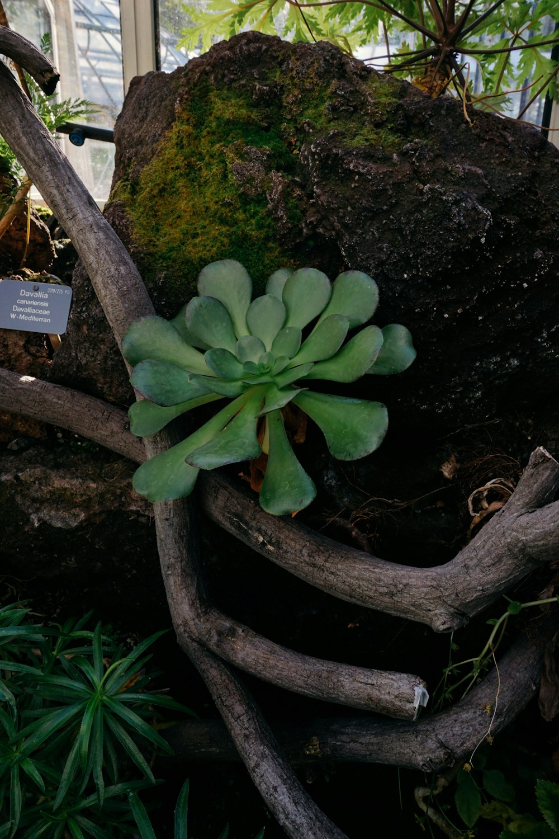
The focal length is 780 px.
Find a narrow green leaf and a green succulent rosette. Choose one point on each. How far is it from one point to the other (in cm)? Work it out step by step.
Narrow green leaf: at (283, 474), depth ≈ 73.2 cm
Green succulent rosette: at (261, 375), depth ≈ 76.6 cm
Gap across the image ≈ 9.8 cm
Depth gap = 76.6 − 73.2 = 3.4 cm
Straight-line distance = √(gap across the image² + depth gap²) = √(9.8² + 3.4²) = 10.4 cm
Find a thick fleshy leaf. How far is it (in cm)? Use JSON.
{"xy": [174, 462], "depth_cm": 76.4}
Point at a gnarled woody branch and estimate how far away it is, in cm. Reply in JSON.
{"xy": [387, 733], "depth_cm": 76.1}
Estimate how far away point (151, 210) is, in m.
0.926
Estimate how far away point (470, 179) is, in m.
0.788
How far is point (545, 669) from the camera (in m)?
0.774
